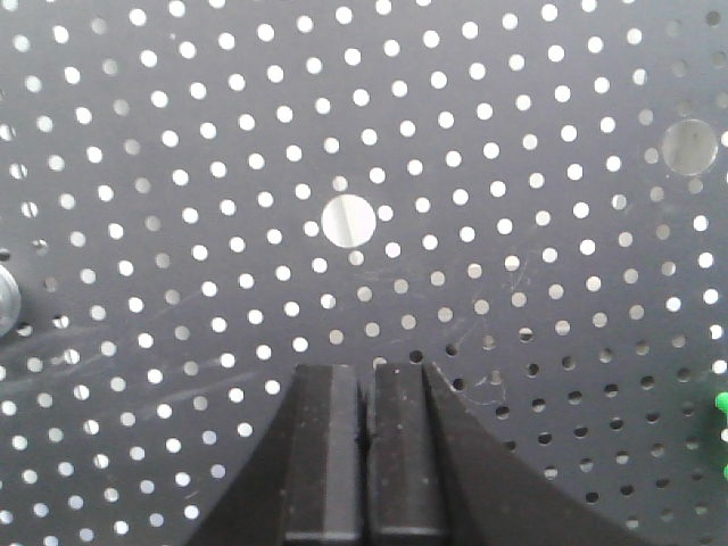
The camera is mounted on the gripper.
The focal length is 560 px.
If you stretched a string from the spot at (x=465, y=83) straight to the spot at (x=586, y=67), how long would it be? ~4.8 centimetres
Say the depth of the spot at (x=465, y=83). ~22.6 centimetres
What's the camera's distance to the spot at (x=118, y=18)? ~22.1 centimetres
So how far away from us is the spot at (x=652, y=480) in this picture? ~25.1 centimetres
Estimate the camera's range to the spot at (x=555, y=383). ~24.4 centimetres
